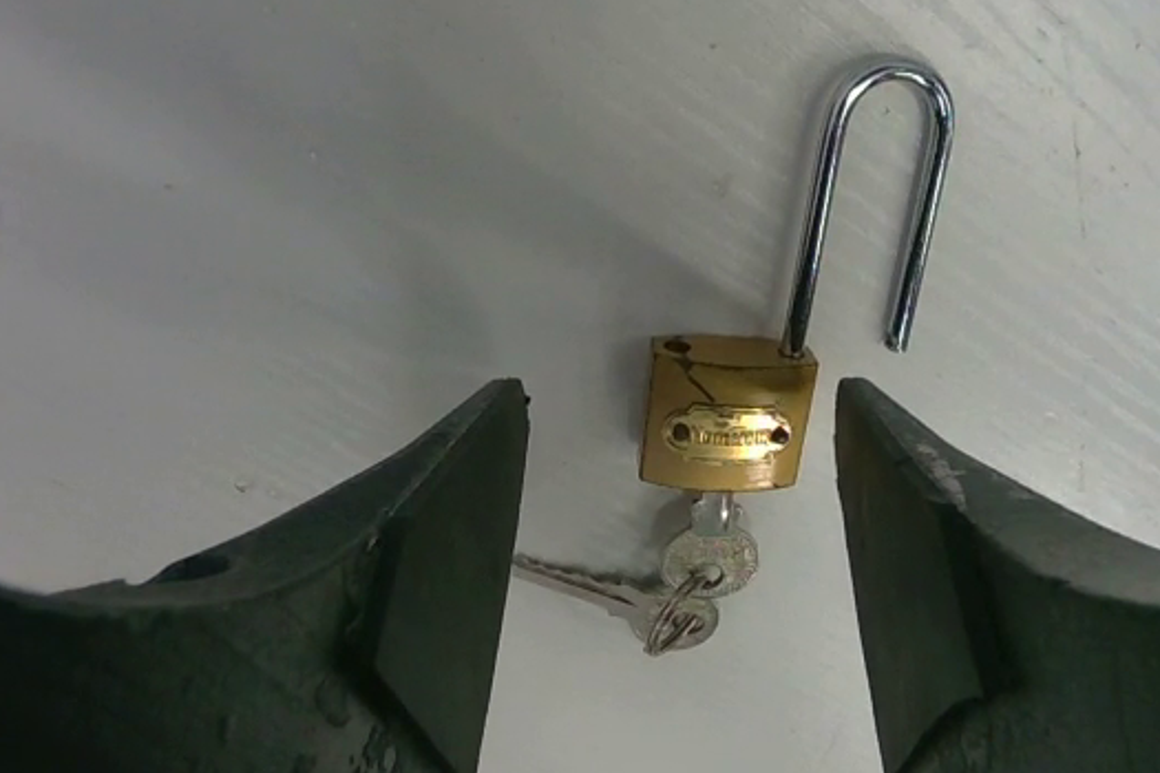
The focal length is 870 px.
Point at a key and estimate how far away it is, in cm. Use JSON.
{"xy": [714, 542], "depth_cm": 16.8}
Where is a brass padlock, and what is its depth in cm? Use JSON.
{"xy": [730, 398], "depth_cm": 15.0}
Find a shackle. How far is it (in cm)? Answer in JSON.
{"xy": [902, 71], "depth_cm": 14.3}
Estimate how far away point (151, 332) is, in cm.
14.9
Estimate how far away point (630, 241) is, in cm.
15.1
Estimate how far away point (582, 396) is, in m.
0.161
